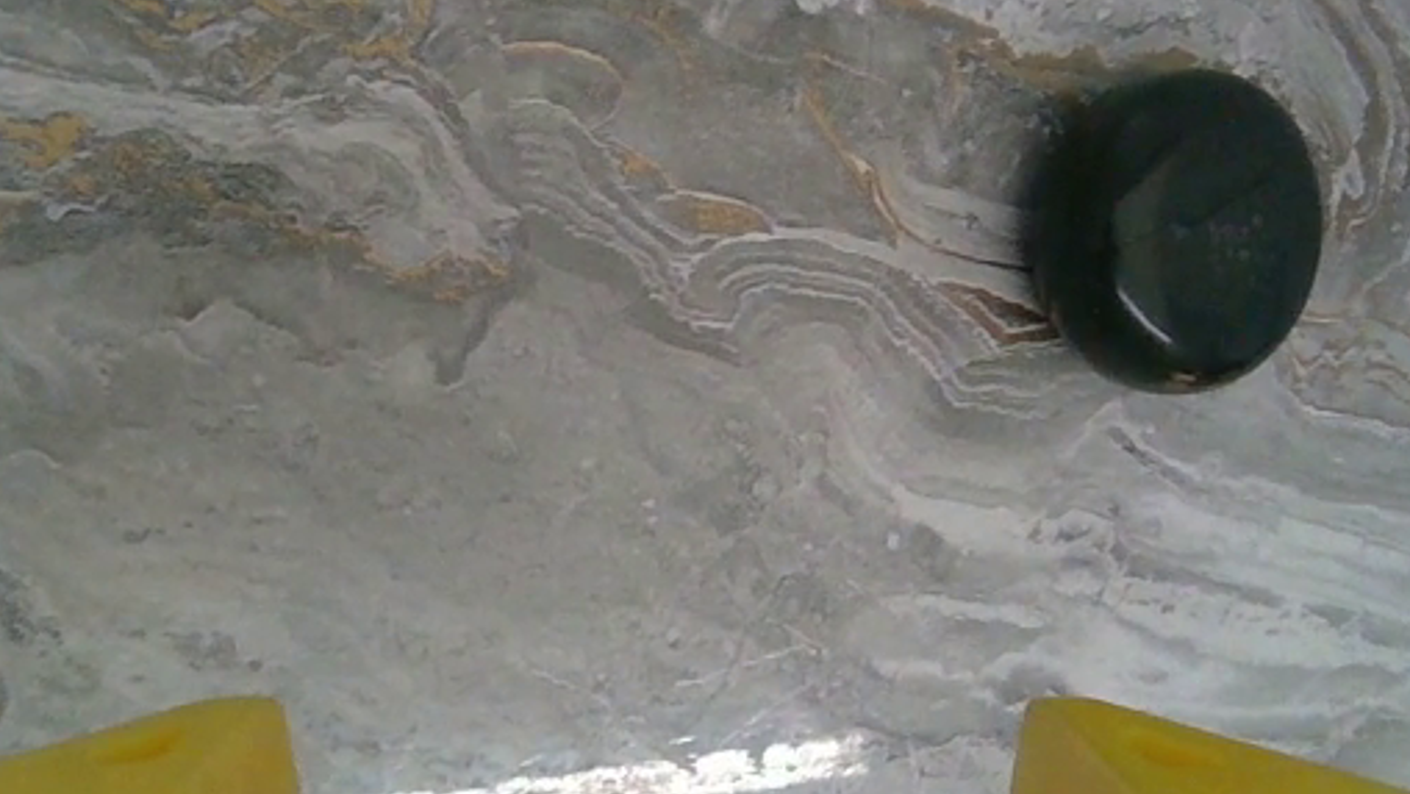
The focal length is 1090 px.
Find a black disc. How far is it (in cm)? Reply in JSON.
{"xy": [1175, 223], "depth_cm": 15.9}
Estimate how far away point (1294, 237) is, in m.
0.167
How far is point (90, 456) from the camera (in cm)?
12.3
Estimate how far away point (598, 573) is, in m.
0.149
